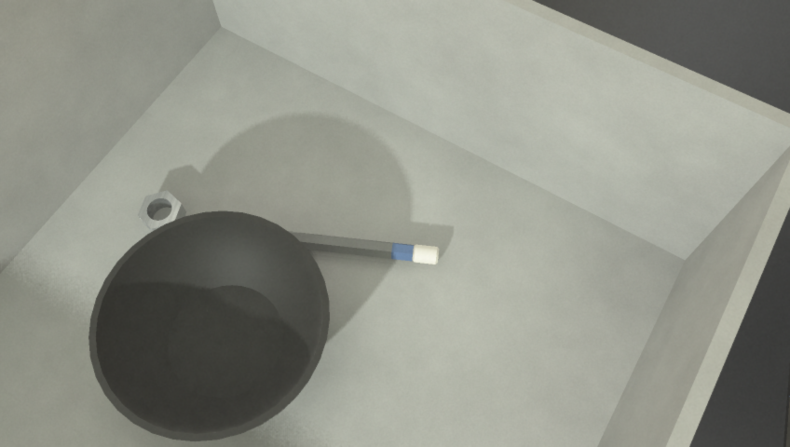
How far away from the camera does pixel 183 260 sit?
1.141 ft

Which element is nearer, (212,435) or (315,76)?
(212,435)

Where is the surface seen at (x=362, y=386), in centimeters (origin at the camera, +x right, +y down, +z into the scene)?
(-1.5, 7.6, 33.8)

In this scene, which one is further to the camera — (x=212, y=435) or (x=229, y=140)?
(x=229, y=140)

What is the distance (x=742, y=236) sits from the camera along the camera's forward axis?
26.4 cm

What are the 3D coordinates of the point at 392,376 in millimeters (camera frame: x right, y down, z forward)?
(-1, 71, 340)

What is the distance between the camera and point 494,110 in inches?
13.73

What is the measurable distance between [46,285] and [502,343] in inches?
8.86

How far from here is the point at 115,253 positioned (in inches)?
14.48

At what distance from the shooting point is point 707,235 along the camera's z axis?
1.106 ft

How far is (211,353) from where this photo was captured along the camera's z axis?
13.44 inches

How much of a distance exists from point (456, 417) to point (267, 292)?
0.351 ft

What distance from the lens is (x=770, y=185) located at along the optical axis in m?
0.262

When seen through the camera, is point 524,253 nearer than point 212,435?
No

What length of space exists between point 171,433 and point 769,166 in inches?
10.12

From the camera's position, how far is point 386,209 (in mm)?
377

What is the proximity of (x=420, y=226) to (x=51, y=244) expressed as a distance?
18.7 cm
